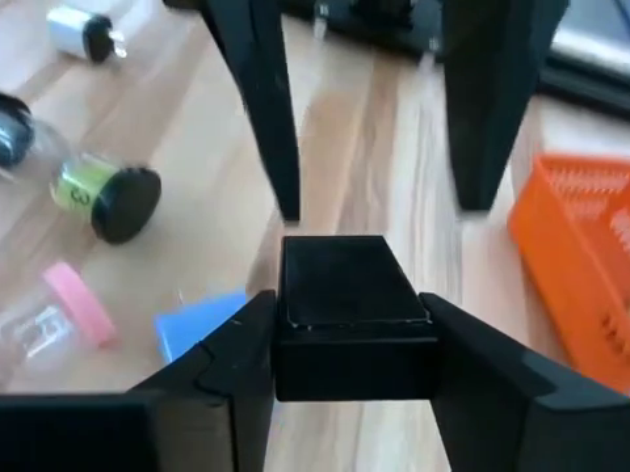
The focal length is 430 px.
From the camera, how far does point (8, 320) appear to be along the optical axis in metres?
0.17

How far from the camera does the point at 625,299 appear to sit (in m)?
0.29

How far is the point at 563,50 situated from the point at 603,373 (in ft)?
1.28

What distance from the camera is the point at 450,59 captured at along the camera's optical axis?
0.12 metres

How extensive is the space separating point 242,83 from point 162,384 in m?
0.07

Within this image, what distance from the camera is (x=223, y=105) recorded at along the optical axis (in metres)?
0.33

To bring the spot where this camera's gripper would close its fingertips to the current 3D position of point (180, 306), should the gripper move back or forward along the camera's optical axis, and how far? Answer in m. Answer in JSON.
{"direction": "forward", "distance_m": 0.118}

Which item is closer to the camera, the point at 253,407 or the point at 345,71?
the point at 253,407

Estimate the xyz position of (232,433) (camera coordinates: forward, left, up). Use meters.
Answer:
(0.061, 0.012, -0.029)

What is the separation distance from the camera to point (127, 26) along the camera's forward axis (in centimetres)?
35.5

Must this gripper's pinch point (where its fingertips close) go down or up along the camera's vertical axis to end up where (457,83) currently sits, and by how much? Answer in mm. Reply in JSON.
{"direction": "up", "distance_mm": 61}

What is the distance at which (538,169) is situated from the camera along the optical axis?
0.27 meters

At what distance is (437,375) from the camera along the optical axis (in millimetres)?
89

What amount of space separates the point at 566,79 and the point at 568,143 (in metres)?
0.08

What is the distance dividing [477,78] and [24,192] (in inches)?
9.95

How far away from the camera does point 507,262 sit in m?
0.29

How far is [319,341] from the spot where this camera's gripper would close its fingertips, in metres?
0.03

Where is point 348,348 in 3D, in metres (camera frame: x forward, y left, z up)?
(0.086, -0.007, -0.023)

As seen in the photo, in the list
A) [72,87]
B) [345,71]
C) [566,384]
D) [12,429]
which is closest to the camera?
[12,429]

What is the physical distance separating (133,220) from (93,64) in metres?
0.16

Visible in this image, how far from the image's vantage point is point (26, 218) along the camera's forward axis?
9.31 inches

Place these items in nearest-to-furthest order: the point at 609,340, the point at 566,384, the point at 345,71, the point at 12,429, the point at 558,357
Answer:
the point at 12,429 → the point at 566,384 → the point at 609,340 → the point at 558,357 → the point at 345,71

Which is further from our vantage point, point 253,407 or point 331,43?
point 331,43

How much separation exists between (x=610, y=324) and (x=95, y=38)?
37.9 centimetres

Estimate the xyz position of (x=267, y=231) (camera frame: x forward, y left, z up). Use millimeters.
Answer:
(267, 30, 3)

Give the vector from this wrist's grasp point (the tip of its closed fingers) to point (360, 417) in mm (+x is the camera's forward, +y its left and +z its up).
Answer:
(105, -14, -73)

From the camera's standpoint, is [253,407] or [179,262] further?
[179,262]
